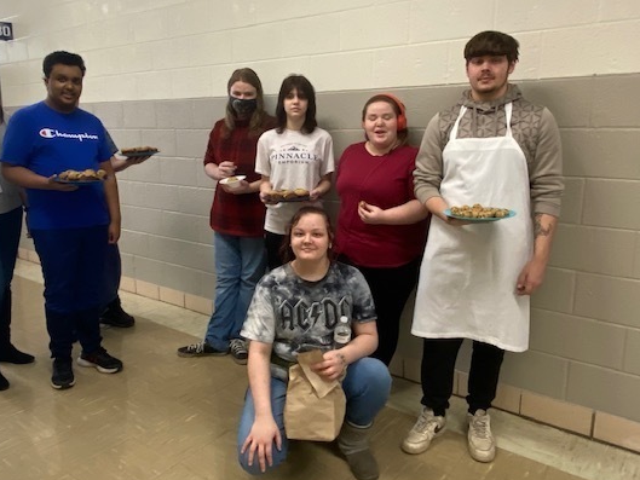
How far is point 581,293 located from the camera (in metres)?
2.02

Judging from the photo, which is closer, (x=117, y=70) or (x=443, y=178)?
(x=443, y=178)

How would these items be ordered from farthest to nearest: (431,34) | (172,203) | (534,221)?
(172,203), (431,34), (534,221)

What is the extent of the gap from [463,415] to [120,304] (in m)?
2.25

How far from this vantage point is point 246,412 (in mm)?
1732

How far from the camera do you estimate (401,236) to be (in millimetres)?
2060

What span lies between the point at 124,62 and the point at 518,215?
2857 millimetres

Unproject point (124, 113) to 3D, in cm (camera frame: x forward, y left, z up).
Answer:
(348, 140, 91)

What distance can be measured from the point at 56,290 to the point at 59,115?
0.81 m

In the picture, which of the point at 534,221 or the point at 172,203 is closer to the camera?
the point at 534,221

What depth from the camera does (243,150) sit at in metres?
2.56

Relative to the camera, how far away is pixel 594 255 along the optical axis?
77.3 inches

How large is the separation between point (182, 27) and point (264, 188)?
4.57ft

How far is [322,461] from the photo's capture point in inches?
74.7

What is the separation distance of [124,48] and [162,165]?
33.6 inches

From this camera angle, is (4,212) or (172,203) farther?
(172,203)

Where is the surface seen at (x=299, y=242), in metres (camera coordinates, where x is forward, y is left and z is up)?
(1.71, 0.07, -0.01)

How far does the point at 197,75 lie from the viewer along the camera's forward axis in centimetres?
302

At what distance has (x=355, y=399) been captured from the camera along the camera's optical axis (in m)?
1.80

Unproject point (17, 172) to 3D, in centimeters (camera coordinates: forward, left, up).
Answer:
(211, 131, 29)

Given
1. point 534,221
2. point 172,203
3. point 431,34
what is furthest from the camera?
point 172,203

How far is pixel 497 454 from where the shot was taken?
78.0 inches

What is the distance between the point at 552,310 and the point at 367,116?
1092 millimetres
